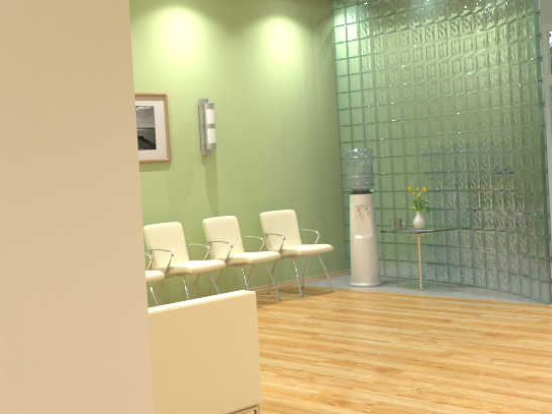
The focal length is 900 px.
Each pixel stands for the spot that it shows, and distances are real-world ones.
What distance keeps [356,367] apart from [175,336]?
2078 mm

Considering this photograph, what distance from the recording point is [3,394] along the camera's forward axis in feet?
10.8

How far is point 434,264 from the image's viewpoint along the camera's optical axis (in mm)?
10018

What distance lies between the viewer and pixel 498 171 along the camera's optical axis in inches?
354

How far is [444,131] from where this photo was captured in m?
9.73

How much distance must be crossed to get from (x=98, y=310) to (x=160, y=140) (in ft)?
18.2

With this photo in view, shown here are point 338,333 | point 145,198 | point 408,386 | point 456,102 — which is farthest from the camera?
point 456,102

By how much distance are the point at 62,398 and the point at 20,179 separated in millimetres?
860

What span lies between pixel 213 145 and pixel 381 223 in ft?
7.90

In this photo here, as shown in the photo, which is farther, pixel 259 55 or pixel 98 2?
pixel 259 55

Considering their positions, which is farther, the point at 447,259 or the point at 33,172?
the point at 447,259

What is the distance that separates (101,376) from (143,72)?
18.6 feet

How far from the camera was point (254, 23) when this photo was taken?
996cm

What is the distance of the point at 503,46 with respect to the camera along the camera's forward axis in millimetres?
8742

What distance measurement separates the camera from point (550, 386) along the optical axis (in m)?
5.45

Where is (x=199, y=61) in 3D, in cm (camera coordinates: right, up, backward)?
(-80, 152, -938)

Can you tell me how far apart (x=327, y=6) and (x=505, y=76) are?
113 inches

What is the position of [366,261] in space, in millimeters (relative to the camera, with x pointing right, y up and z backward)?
(983, -598, -9902)

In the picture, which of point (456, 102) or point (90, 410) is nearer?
point (90, 410)

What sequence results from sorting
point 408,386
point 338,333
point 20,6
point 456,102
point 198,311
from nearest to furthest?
point 20,6 < point 198,311 < point 408,386 < point 338,333 < point 456,102

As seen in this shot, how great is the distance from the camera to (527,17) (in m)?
8.24

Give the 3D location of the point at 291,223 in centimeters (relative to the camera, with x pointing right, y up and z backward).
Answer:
(17, -18, -1001)

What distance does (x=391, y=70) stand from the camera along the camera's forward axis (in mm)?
10302
